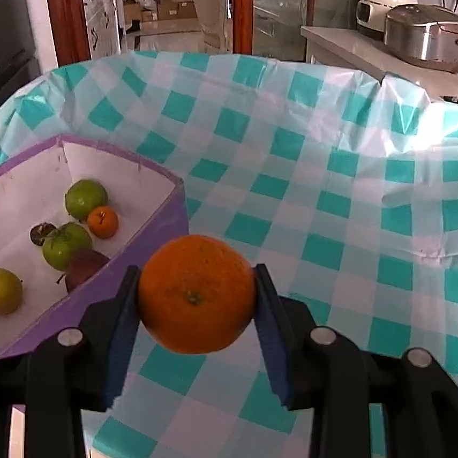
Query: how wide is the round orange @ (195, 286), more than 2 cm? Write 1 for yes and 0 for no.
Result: 1
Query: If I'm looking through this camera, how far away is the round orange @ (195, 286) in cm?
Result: 9.8
